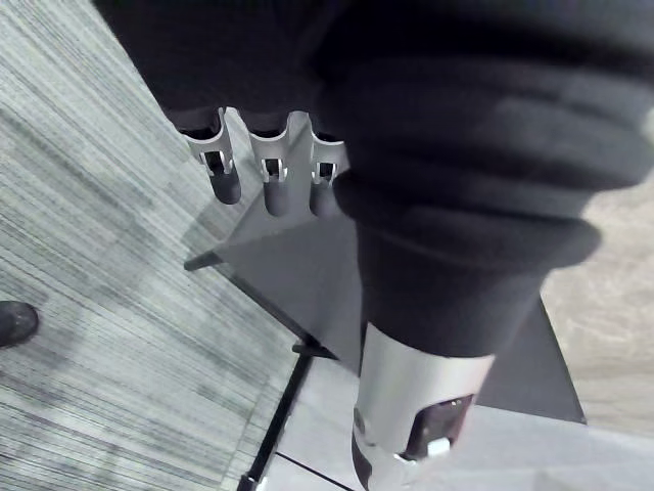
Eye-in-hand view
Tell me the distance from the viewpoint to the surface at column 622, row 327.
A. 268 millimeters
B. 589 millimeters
A.
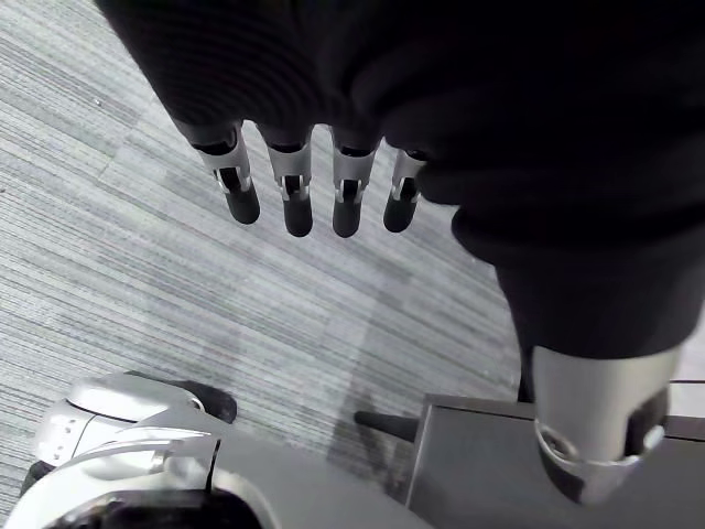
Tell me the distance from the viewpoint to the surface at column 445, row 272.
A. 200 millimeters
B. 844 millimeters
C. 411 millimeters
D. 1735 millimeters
B.
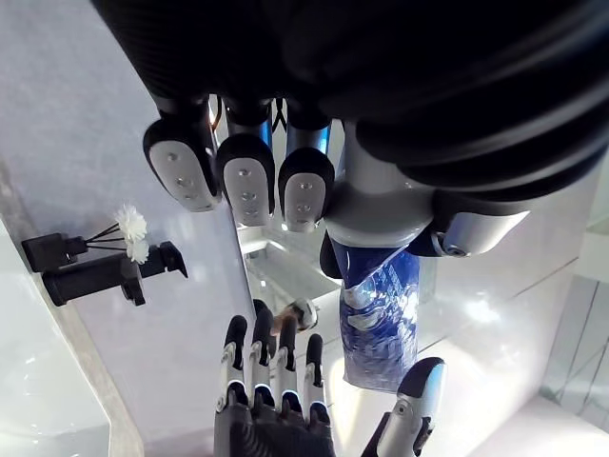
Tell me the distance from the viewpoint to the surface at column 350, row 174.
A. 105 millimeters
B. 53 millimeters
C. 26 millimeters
A.
